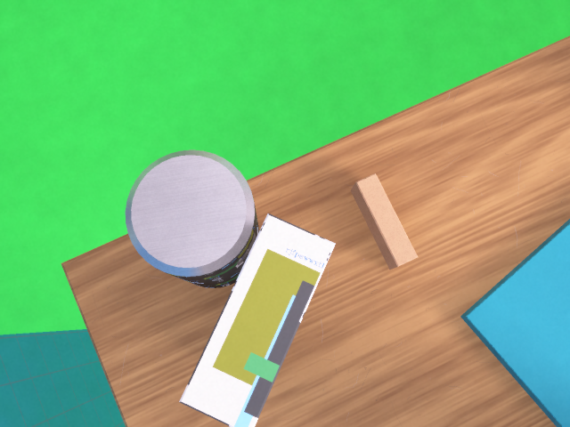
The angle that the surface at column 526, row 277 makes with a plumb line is 90 deg.
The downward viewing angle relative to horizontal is 79 deg.
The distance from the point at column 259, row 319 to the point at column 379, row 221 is 16 centimeters.
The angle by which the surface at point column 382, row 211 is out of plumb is 90 deg.
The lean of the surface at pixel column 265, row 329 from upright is 90 deg.
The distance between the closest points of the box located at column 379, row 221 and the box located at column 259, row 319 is 5 centimeters.
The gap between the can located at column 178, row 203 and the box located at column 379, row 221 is 7 centimeters.
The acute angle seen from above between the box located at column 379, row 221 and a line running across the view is 65 deg.
